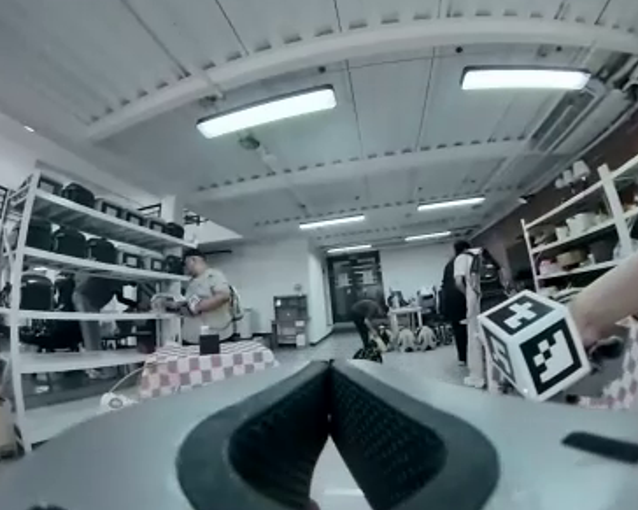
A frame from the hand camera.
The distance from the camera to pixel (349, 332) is 21.8 feet.
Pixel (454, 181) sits 13.8 feet from the camera.
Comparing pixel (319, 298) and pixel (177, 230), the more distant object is pixel (319, 298).
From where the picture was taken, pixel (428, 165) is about 11.3 feet away.
